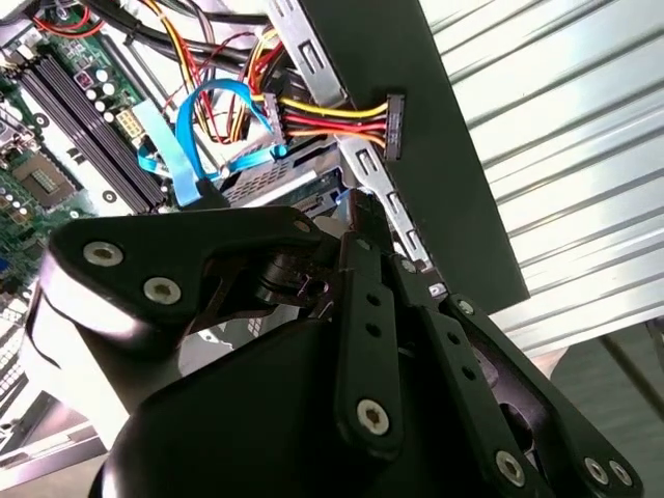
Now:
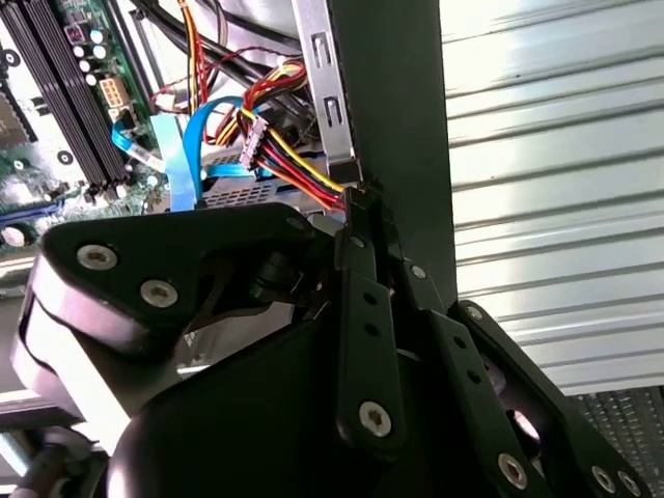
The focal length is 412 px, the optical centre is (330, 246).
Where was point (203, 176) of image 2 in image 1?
[226, 174]
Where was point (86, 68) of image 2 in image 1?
[102, 108]
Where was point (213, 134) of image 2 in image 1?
[225, 133]
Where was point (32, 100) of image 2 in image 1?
[68, 152]
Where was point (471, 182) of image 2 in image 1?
[501, 105]
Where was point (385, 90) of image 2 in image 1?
[355, 16]
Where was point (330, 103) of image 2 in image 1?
[305, 49]
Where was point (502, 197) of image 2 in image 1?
[540, 112]
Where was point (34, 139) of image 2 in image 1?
[80, 187]
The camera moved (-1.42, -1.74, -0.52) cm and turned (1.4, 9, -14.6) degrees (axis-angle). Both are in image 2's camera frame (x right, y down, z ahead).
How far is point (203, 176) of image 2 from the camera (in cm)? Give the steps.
Same point in image 1: (226, 174)
Lens distortion: small
Without the rotation = (226, 174) rotated by (-1.4, -9, 14.6) degrees = (177, 148)
Shift in y = 148 − 176 = -28 px
Pixels from centre = 148 − 246 = -98 px
Depth = (focal length × move down − pixels from centre × move ahead) ÷ shift = (412 × (-1.74) − (-98) × (-0.52)) ÷ (-28) = (-716.88 − 50.96) ÷ (-28) = -767.84 ÷ (-28) = 27.4 cm
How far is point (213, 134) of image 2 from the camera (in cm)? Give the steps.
Same point in image 1: (225, 133)
Lens distortion: small
Without the rotation = (225, 133) rotated by (-1.4, -9, 14.6) degrees = (187, 106)
Shift in y = 106 − 134 = -28 px
Pixels from centre = 106 − 246 = -140 px
Depth = (focal length × move down − pixels from centre × move ahead) ÷ shift = (412 × (-1.74) − (-140) × (-0.52)) ÷ (-28) = (-716.88 − 72.8) ÷ (-28) = -789.68 ÷ (-28) = 28.2 cm
